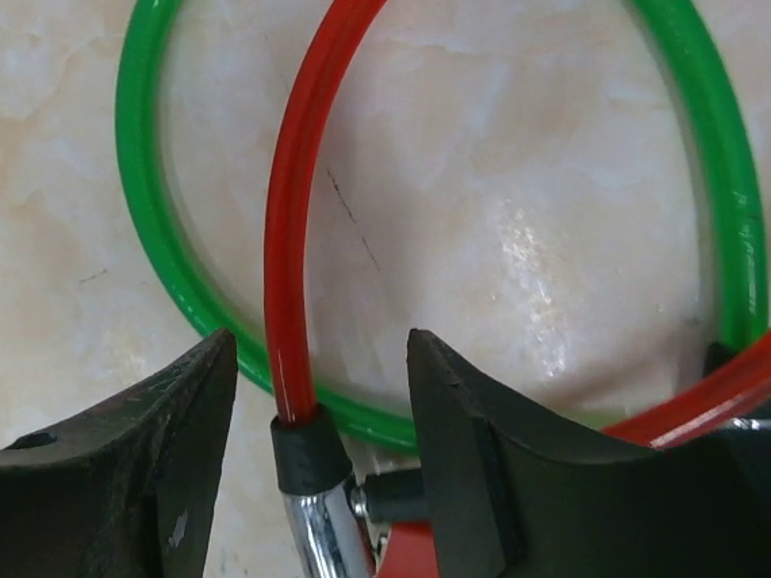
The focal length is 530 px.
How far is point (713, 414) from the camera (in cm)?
15.1
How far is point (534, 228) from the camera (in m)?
0.17
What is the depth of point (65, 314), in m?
0.20
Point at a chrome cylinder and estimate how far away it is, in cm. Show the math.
Location: (333, 543)
Edge pixels: (298, 548), (365, 531)
Size in the image = √((365 - 298)² + (548 - 531)²) = 69 px
Physical size ≈ 2.2 cm
Depth = focal length × physical size / size in the image = 530 × 2.2 / 69 = 16.9 cm
